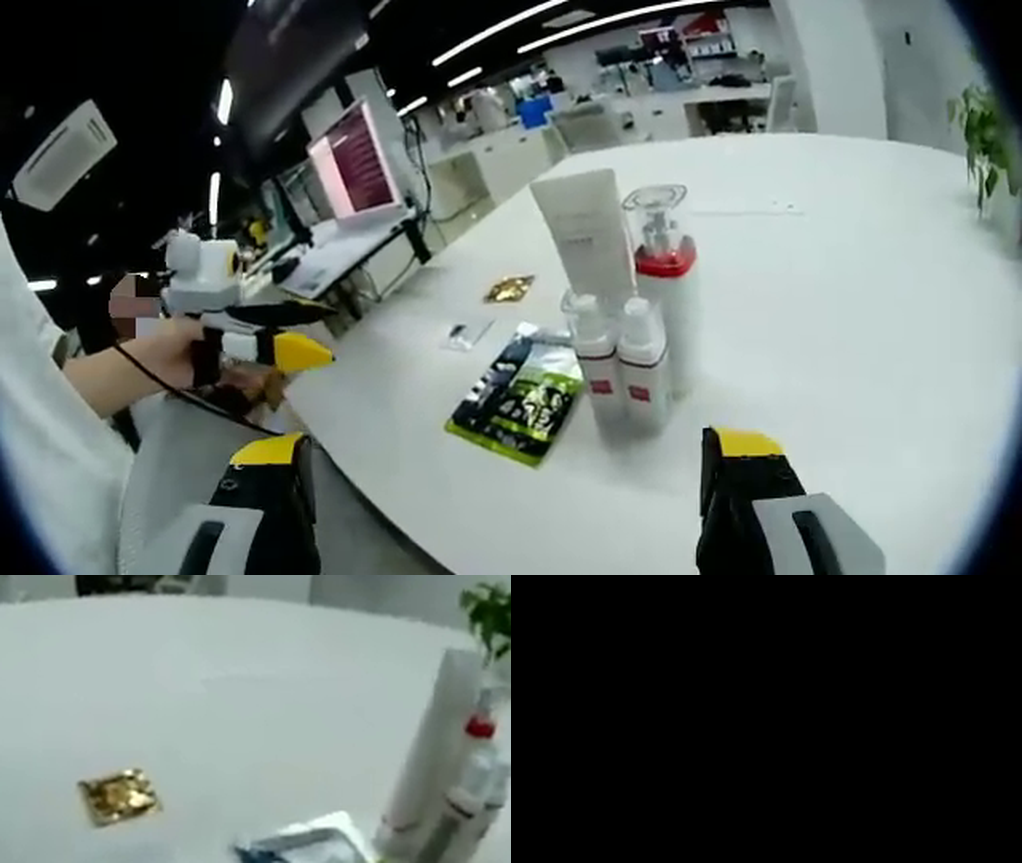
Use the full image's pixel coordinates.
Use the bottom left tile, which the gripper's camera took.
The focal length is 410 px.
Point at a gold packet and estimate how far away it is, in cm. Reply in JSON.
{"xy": [114, 796], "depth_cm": 36.0}
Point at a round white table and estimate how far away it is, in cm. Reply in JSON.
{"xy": [180, 697], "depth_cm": 54.3}
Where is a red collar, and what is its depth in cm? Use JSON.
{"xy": [481, 724], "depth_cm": 28.8}
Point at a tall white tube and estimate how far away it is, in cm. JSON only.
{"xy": [435, 745], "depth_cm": 27.2}
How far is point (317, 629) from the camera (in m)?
0.972
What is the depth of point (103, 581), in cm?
294.0
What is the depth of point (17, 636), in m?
0.704
